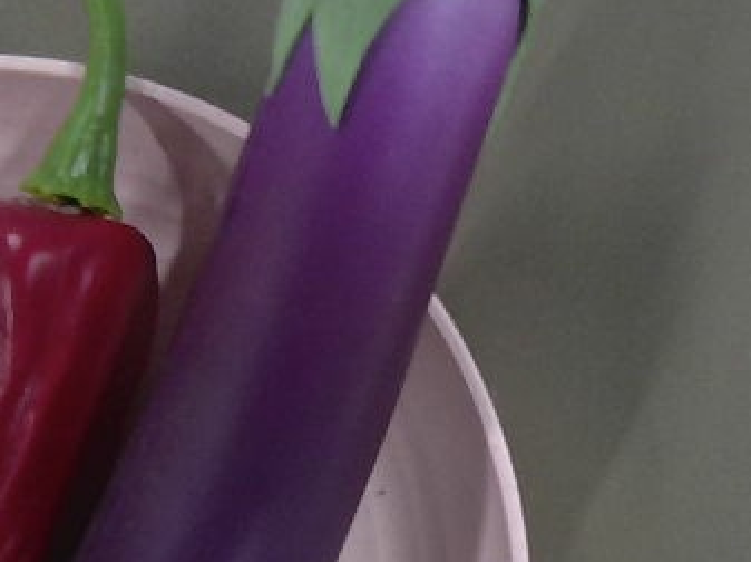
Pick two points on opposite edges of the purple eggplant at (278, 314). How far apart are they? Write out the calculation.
True span ≈ 3.5 cm
Endpoints: (197, 280), (404, 368)
Apparent span = √((404 − 197)² + (368 − 280)²) = 225 px
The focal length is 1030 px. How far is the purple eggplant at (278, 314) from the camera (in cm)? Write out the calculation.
Distance = focal length × true span / apparent span = 1030 × 3.5 / 225 = 16.0 cm
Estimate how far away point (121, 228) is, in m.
0.177
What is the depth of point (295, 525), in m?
0.159
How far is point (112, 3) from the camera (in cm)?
18.4
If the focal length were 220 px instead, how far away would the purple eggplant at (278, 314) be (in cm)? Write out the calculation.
Distance = focal length × true span / apparent span = 220 × 3.5 / 225 = 3.4 cm
